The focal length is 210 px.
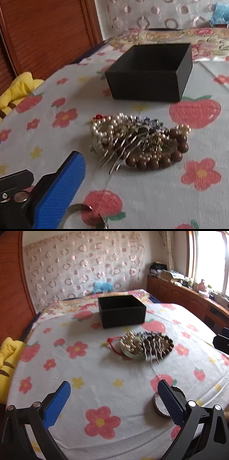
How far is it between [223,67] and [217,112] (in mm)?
147

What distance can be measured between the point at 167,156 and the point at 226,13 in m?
1.998

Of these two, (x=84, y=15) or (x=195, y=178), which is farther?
(x=84, y=15)

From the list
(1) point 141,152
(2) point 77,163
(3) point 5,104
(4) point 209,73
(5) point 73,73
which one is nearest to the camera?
(2) point 77,163

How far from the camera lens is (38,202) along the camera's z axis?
0.247 ft

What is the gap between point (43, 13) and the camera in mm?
1028

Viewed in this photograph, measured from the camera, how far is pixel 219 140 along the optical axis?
0.229m

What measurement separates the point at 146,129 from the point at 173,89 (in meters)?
0.084

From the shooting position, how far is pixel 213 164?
20.6 centimetres

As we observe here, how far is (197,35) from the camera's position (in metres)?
1.243

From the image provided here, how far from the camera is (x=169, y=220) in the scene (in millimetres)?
176

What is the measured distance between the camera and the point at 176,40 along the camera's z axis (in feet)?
4.198

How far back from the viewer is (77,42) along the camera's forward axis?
132.7cm

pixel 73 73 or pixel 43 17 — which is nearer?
pixel 73 73

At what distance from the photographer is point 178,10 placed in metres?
1.858

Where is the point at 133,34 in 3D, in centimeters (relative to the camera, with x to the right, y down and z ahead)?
(12.5, -59.8, 146.5)

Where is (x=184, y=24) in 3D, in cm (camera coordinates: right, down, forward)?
(70.6, -95.0, 193.0)

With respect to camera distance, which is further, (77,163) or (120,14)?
(120,14)

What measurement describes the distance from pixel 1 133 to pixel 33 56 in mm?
735

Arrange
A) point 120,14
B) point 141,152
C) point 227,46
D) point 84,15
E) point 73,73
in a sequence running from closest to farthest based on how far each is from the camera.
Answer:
point 141,152 → point 73,73 → point 227,46 → point 84,15 → point 120,14

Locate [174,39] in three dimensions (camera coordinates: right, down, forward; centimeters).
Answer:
(39.7, -52.1, 130.8)

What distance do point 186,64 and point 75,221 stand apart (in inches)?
11.78

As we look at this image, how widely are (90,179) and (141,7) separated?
2.178 m
